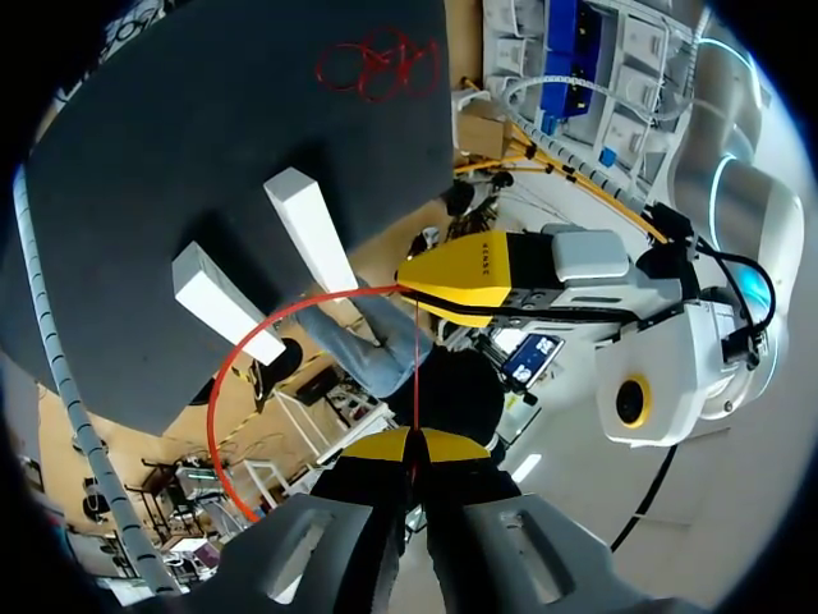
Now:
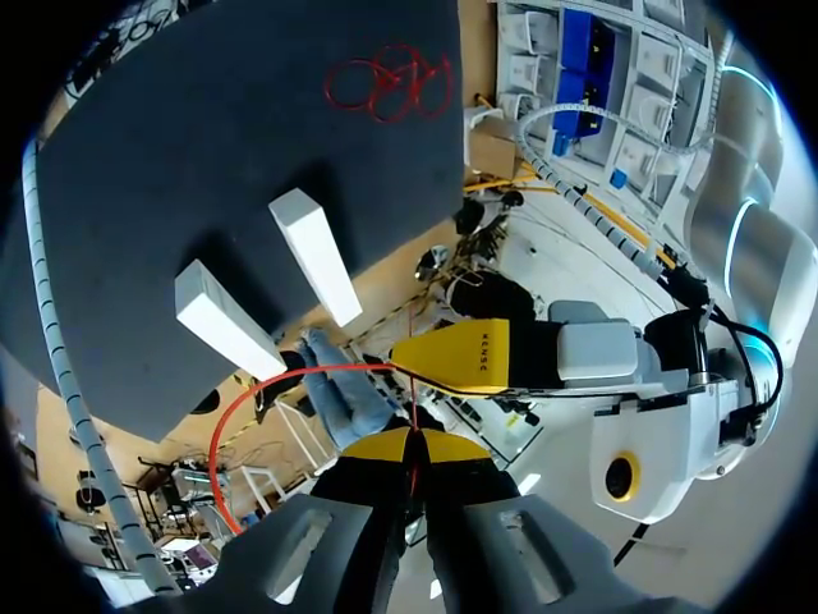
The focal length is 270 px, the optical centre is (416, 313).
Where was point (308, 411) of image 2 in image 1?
[307, 400]
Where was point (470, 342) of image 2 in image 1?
[472, 253]
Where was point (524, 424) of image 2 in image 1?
[522, 404]
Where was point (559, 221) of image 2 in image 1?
[549, 201]
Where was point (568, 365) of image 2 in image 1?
[564, 266]
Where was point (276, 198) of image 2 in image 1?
[271, 178]
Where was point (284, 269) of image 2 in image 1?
[279, 248]
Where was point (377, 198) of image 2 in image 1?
[369, 176]
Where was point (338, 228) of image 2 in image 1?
[332, 203]
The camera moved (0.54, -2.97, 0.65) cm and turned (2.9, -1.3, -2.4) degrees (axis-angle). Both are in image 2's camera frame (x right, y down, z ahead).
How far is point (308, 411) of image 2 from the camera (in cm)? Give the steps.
In image 1: (307, 400)
Lens distortion: too large to triangulate
Estimated depth ≈ 231.8 cm
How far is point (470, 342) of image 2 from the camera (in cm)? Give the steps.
In image 1: (472, 253)
Lens distortion: small
Corrected for the turn = (472, 253) rotated by (-2.9, 1.3, 2.4) degrees = (480, 269)
Parallax in y = 269 - 342 = -73 px
Pixels from centre = 269 - 313 = -44 px
Depth = (focal length · move down - pixels from centre · move ahead) / parallax = (270 · (-2.97) - (-44) · 0.65) / (-73) = (-801.9 - (-28.6)) / (-73) = -773.3 / (-73) = 10.6 cm
